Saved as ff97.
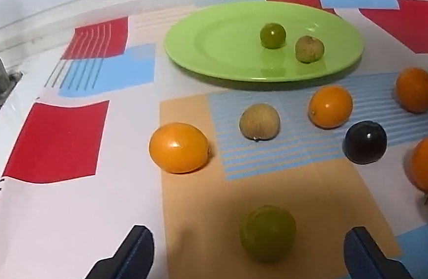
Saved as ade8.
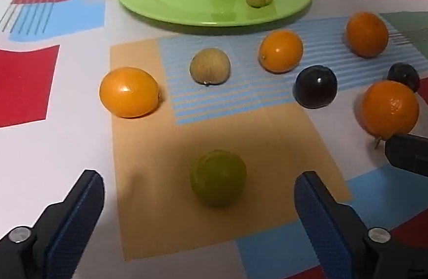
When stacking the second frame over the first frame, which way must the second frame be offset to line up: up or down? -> down
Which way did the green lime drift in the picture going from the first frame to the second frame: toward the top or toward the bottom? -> toward the top
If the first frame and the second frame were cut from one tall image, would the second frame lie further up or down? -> down
